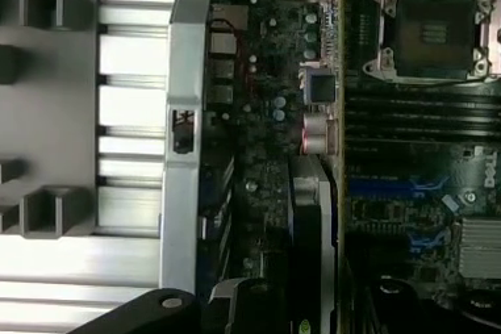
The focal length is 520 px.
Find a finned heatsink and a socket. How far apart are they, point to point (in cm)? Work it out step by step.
Finned heatsink: pixel (487, 243), depth ≈ 38.6 cm
Socket: pixel (430, 30), depth ≈ 38.3 cm
Difference in the image plane ≈ 16.5 cm
Depth difference = 38.6 − 38.3 = 0.3 cm
Total distance = √(difference in the image plane² + depth difference²) = √(16.5² + 0.3²) = 16.5 cm
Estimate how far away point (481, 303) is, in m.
0.10
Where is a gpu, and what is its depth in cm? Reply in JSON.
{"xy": [312, 209], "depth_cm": 14.3}
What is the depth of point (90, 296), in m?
0.41
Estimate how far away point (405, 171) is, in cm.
38.7
